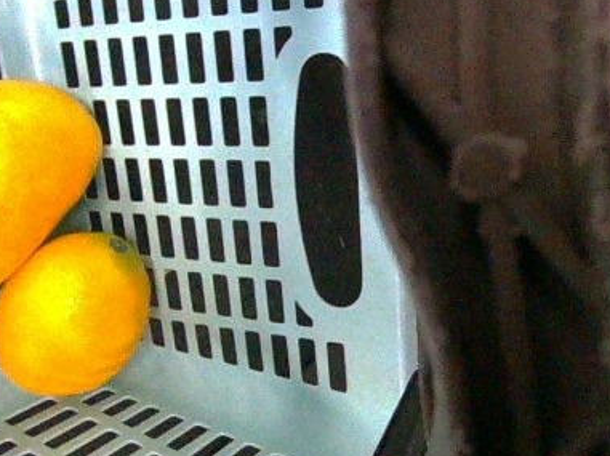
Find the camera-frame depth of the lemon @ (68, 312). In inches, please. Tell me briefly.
Measured from the camera, the lemon @ (68, 312) is 11.1 in away.

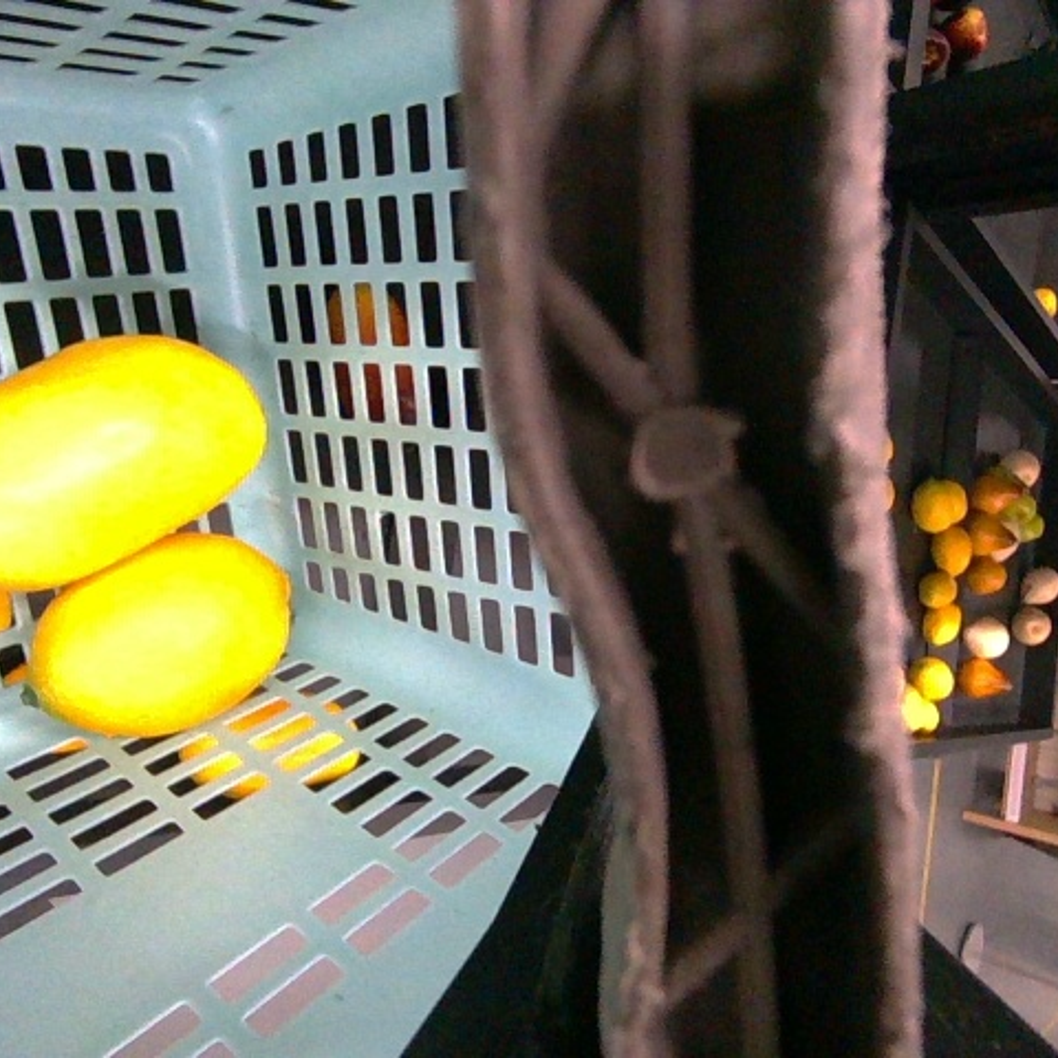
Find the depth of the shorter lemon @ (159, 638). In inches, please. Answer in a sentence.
Measured from the camera, the shorter lemon @ (159, 638) is 10.9 in away.

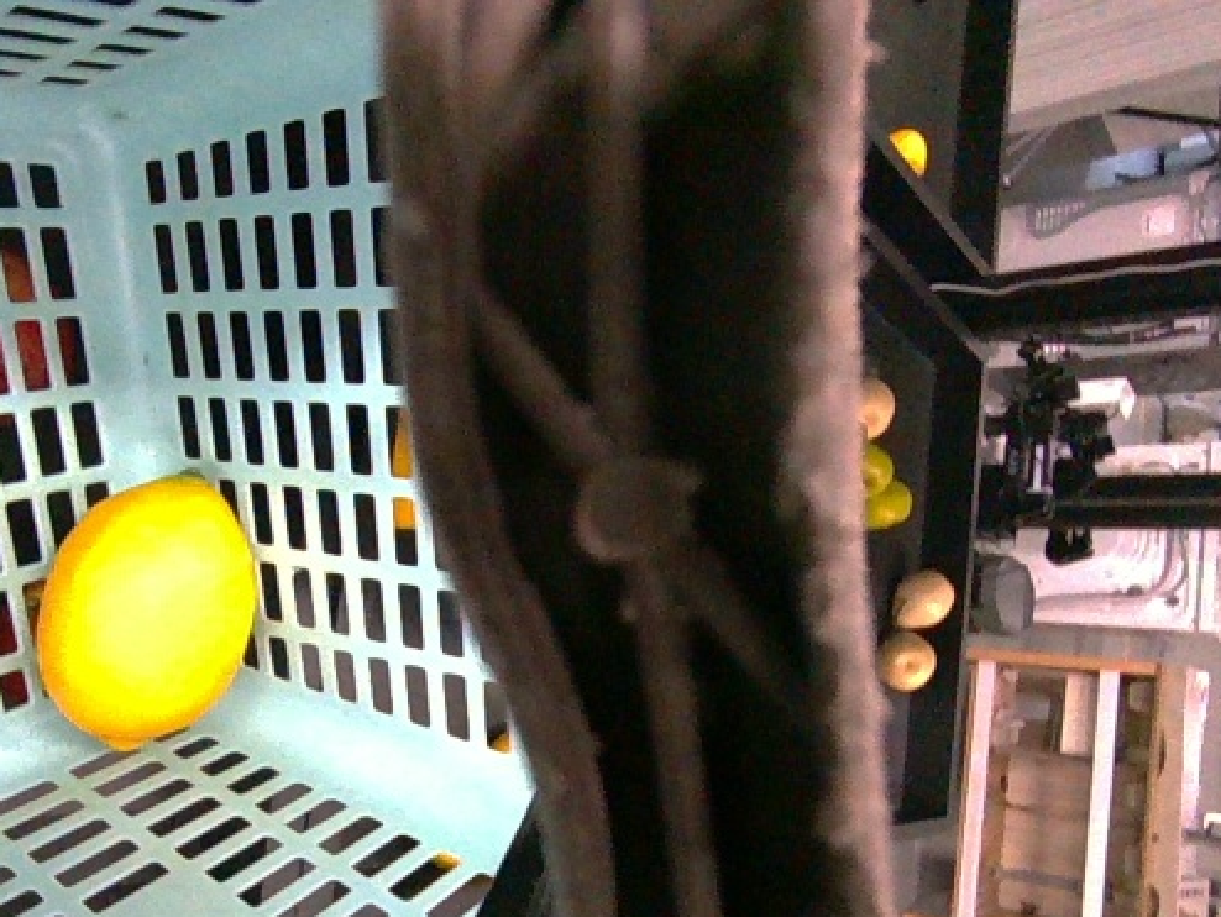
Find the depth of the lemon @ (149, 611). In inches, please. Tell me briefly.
Measured from the camera, the lemon @ (149, 611) is 12.1 in away.

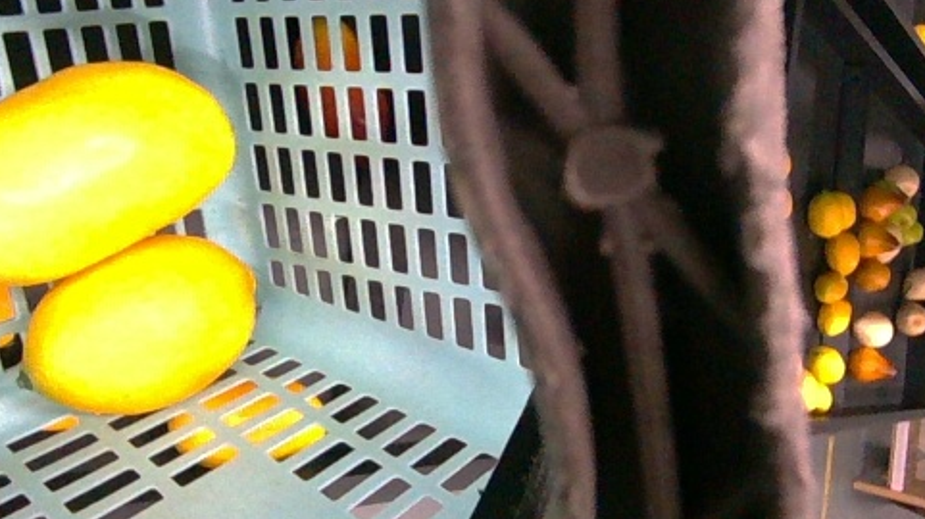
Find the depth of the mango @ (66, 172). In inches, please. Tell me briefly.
Measured from the camera, the mango @ (66, 172) is 9.3 in away.

